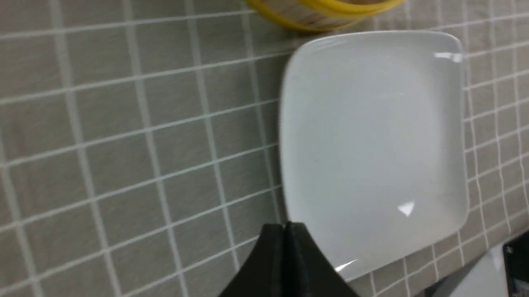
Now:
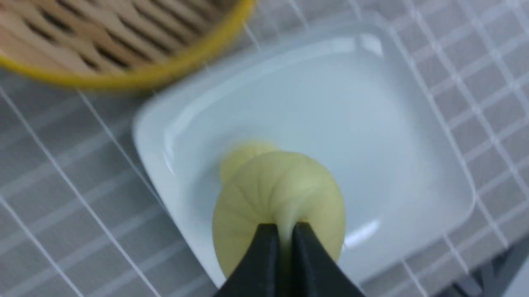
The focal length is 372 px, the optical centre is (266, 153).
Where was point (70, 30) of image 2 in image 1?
out of view
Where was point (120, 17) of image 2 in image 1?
out of view
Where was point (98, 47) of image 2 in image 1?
out of view
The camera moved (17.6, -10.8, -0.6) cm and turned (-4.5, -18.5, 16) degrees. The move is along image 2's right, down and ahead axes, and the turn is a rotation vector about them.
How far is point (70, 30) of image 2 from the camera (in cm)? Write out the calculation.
In image 1: out of view, so can't triangulate
Depth by eye ≈ 29.7 cm
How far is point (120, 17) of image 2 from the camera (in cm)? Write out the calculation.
In image 1: out of view, so can't triangulate
Depth by eye ≈ 30.2 cm
